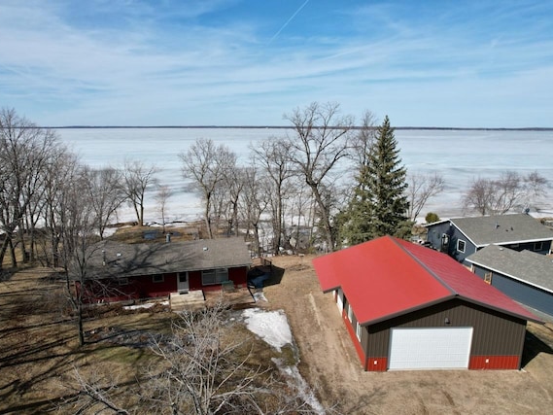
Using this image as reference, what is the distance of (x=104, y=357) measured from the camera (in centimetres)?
1625

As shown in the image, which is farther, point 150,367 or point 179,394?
point 150,367

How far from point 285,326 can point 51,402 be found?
10.4 m

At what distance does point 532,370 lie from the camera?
51.7ft

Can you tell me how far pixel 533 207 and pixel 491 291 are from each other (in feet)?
152

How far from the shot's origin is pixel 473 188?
2102 inches

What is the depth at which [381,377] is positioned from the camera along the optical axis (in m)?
15.2

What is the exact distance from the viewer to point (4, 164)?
88.5 ft

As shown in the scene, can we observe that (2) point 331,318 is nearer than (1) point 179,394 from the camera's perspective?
No

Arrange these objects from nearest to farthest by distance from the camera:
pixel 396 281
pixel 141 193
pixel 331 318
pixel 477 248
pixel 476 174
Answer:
1. pixel 396 281
2. pixel 331 318
3. pixel 477 248
4. pixel 141 193
5. pixel 476 174

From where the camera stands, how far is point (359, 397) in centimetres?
1393

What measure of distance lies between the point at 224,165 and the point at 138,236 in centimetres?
1238

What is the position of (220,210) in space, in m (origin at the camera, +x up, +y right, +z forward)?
(-0.34, -6.55, 45.20)

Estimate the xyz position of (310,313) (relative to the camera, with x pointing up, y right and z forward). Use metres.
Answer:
(-5.67, 1.81, 21.00)

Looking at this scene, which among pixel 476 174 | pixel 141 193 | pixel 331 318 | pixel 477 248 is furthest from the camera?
pixel 476 174

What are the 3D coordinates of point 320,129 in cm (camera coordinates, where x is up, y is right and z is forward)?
(633, 355, 3196)

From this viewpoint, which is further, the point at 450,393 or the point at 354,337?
the point at 354,337

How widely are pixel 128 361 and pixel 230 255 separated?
387 inches

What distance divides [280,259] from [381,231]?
834cm

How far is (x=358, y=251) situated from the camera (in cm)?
2246

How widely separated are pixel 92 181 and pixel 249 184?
1903cm

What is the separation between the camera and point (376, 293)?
16.7 meters

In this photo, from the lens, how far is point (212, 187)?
3930 cm
